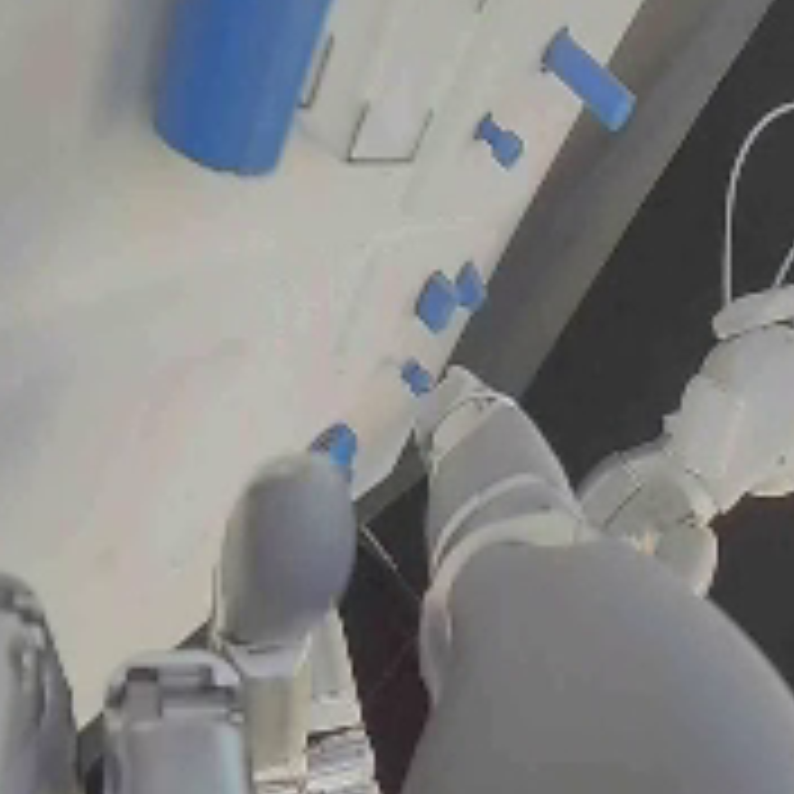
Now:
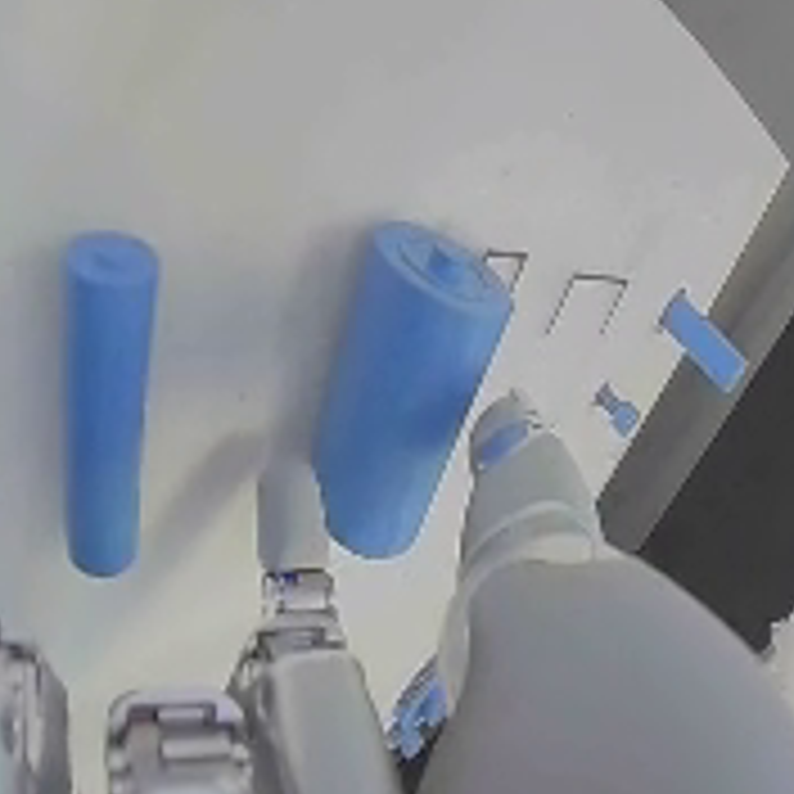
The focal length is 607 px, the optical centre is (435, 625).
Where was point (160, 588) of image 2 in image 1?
out of view
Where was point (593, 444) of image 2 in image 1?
[474, 186]
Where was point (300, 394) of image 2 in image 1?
out of view
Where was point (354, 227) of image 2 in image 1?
out of view
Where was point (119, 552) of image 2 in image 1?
out of view
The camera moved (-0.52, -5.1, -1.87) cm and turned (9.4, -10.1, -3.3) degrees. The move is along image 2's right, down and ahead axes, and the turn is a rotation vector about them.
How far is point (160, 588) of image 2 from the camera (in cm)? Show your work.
Match in image 1: out of view, so can't triangulate
Estimated depth: about 14.3 cm
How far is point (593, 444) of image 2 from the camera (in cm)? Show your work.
Match in image 1: (474, 186)
Lens distortion: too large to triangulate
Estimated depth: about 31.2 cm
